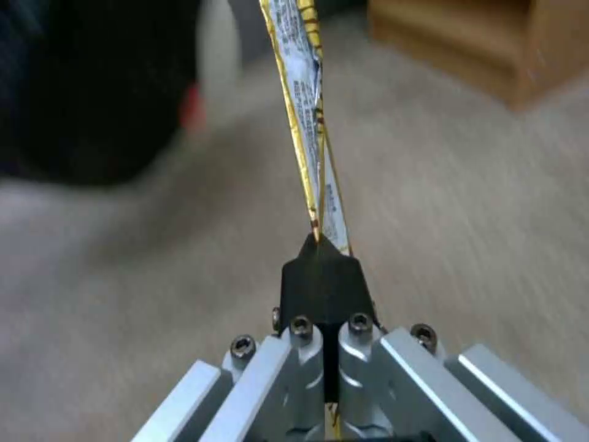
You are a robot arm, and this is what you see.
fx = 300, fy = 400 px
Taking 390 mm as the threshold, is point (264, 170) beyond it from the camera?
a) Yes
b) No
Answer: a) Yes
Is point (249, 111) less than 300 mm away from where the picture was taken?
a) No
b) Yes
Answer: a) No
Guess how far the wrapper @ (307, 117) is from the lens.
a) 72 mm
b) 141 mm
c) 274 mm
d) 37 mm
Answer: b) 141 mm
i need the depth for point (230, 171)
a) 1023 mm
b) 1869 mm
c) 560 mm
d) 3416 mm
Answer: c) 560 mm
Of point (118, 334) and point (101, 221), which has the smaller depth?
a) point (118, 334)
b) point (101, 221)
Answer: a) point (118, 334)
Guess how far point (498, 207) is from the lens.
a) 402 mm
b) 276 mm
Answer: a) 402 mm
